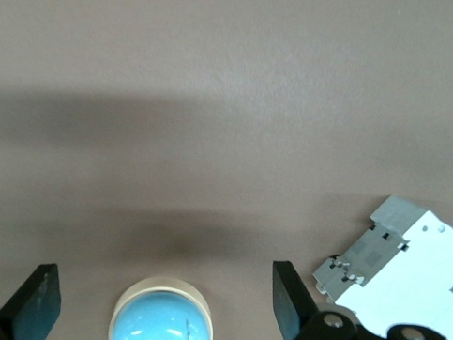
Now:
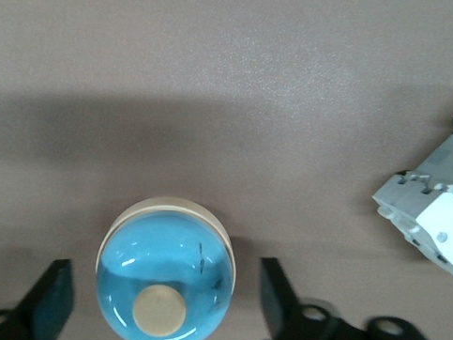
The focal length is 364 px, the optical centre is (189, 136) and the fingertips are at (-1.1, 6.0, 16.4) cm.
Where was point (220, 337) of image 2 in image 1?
out of view
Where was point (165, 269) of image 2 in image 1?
[162, 339]
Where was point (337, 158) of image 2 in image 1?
[286, 242]
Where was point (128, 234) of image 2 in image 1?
[136, 309]
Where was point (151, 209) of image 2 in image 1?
[152, 289]
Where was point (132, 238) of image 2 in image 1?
[138, 312]
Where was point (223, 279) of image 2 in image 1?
out of view
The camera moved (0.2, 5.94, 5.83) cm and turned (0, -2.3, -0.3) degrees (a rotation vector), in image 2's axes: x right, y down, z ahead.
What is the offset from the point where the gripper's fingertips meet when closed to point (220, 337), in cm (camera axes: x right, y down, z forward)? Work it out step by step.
Match in image 1: out of view, so can't triangulate
Depth by eye ≈ 17.7 cm
Right of the camera = (x − centre x) × depth ÷ focal length = (220 − 189) × 17.7 ÷ 364 = 1.5 cm
Down from the camera = (y − centre y) × depth ÷ focal length = (337 − 136) × 17.7 ÷ 364 = 9.8 cm
Offset = (right, down, depth) − fingertips = (1.5, 9.8, 17.7) − (-1.1, 6.0, 16.4) = (2.6, 3.8, 1.3) cm
Would closing now pinch that exact spot? no
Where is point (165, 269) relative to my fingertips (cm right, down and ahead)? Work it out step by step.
Match in image 1: (162, 339)
Lens distortion: small
With the camera's turn undone = (162, 339) rotated by (0, 2.3, 0.3) degrees = (176, 338)
Disparity in y = 338 − 269 = 69 px
Pixels from centre = 338 − 136 = 202 px
Depth = (focal length × move down − pixels from centre × move ahead) ÷ disparity = (364 × 5.94 − 202 × 5.83) ÷ 69 = (2162.16 − 1177.66) ÷ 69 = 984.5 ÷ 69 = 14.3 cm
Right of the camera = (x − centre x) × depth ÷ focal length = (165 − 189) × 14.3 ÷ 364 = -0.9 cm
Down from the camera = (y − centre y) × depth ÷ focal length = (269 − 136) × 14.3 ÷ 364 = 5.2 cm
Offset = (right, down, depth) − fingertips = (-0.9, 5.2, 14.3) − (-1.1, 6.0, 16.4) = (0.2, -0.8, -2.1) cm
Would closing now pinch that exact spot? maybe
